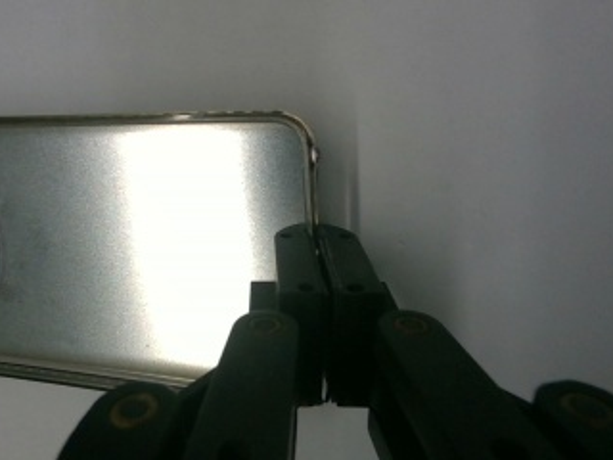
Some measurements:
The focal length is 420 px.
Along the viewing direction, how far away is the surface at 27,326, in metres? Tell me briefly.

Close to 0.137m.

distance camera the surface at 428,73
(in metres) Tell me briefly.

Roughly 0.115m from the viewpoint.

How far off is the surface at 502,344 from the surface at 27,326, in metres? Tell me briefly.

Approximately 0.150m.

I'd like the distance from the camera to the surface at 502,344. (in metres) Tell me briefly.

Maybe 0.115m.

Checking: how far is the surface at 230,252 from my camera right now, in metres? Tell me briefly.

The depth is 0.115m.

